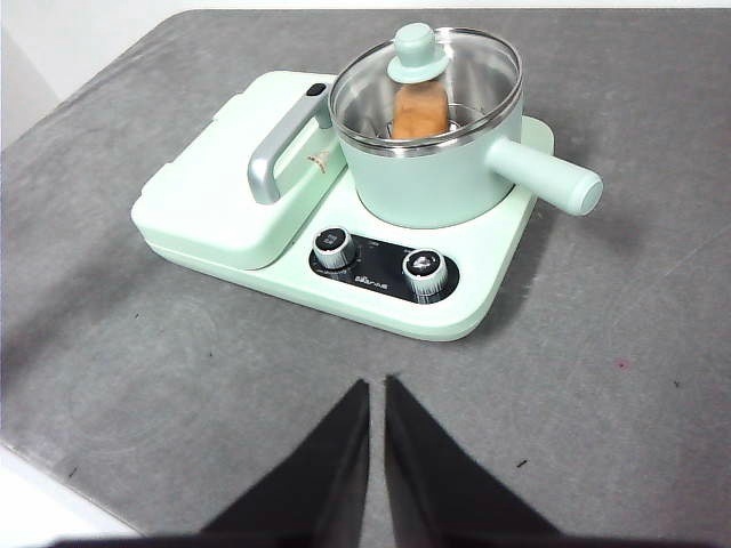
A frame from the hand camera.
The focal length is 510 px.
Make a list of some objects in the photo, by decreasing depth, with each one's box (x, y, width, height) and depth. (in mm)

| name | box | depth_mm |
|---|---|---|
| mint green electric cooker | [131, 24, 471, 316] | 467 |
| glass pot lid | [329, 27, 193, 128] | 434 |
| orange-brown food block | [392, 80, 57, 59] | 412 |
| mint green pot | [329, 29, 274, 199] | 394 |

